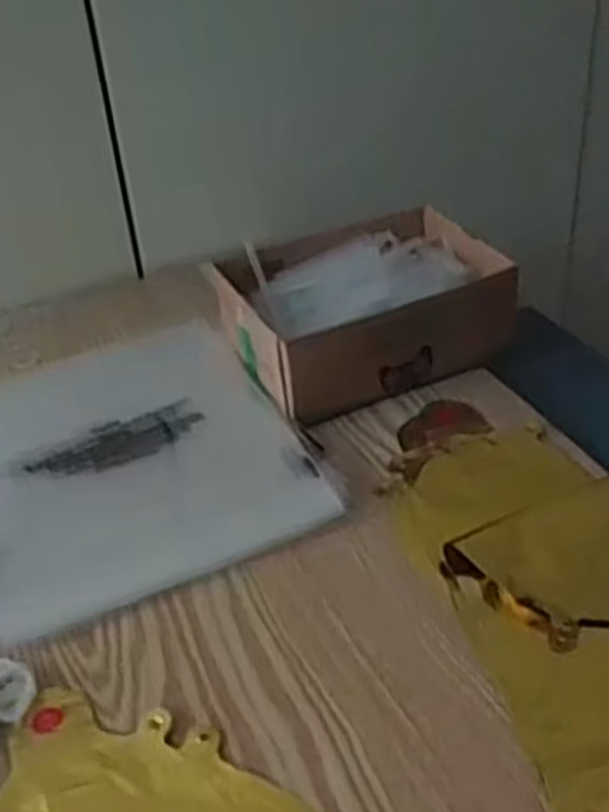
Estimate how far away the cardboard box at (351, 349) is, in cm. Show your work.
Endpoints: (240, 357), (515, 264)
Actual size ≈ 20.6 cm
Size in the image = √((515 − 240)² + (357 − 264)²) = 290 px
Focal length ≈ 980 px
Depth = focal length × actual size ÷ size in the image = 980 × 20.6 ÷ 290 = 69.6 cm
